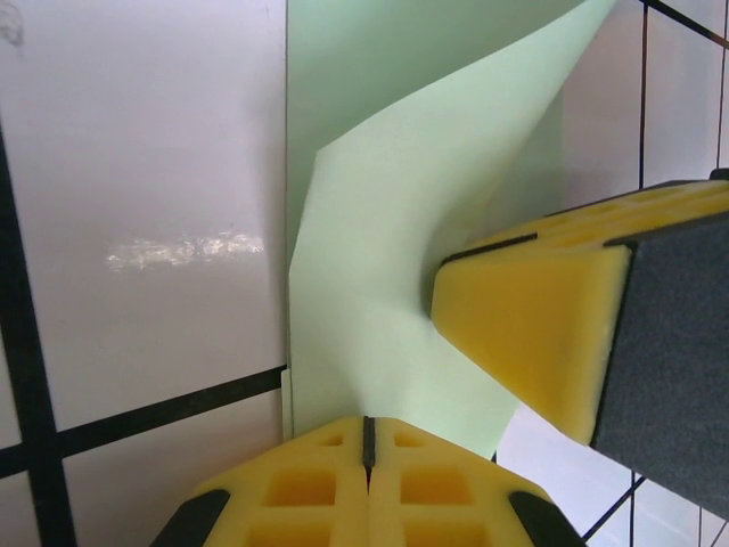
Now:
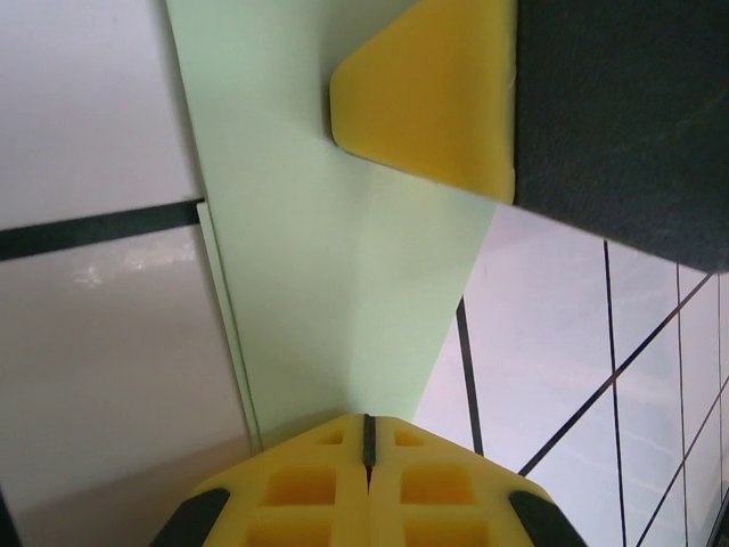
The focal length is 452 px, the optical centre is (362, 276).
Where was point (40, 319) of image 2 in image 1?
[138, 486]
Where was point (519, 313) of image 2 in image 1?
[545, 437]
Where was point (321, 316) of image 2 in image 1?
hidden
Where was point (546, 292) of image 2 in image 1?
hidden
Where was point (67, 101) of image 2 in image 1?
[182, 299]
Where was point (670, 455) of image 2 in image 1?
out of view
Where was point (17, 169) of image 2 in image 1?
[137, 361]
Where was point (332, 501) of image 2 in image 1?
on the gripper
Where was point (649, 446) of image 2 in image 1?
out of view
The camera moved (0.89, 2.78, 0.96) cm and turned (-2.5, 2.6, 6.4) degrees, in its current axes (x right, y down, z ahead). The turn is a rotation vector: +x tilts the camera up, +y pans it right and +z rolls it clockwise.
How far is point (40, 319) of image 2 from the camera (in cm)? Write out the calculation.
Same point in image 1: (138, 486)
Lens distortion: small
Without the rotation = (138, 486) rotated by (2.5, -2.6, -6.4) degrees = (141, 492)
Parallax in y = 492 − 319 = 173 px
Pixels from centre = 492 − 276 = 216 px
Depth = (focal length × move down − pixels from centre × move ahead) / parallax = (452 × 2.78 − 216 × 0.96) / 173 = (1256.56 − 207.36) / 173 = 1049.2 / 173 = 6.1 cm
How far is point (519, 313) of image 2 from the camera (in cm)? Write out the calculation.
Same point in image 1: (545, 437)
Lens distortion: small
Without the rotation = (545, 437) rotated by (2.5, -2.6, -6.4) degrees = (534, 393)
Parallax in y = 393 − 313 = 80 px
Pixels from centre = 393 − 276 = 117 px
Depth = (focal length × move down − pixels from centre × move ahead) / parallax = (452 × 2.78 − 117 × 0.96) / 80 = (1256.56 − 112.32) / 80 = 1144.24 / 80 = 14.3 cm
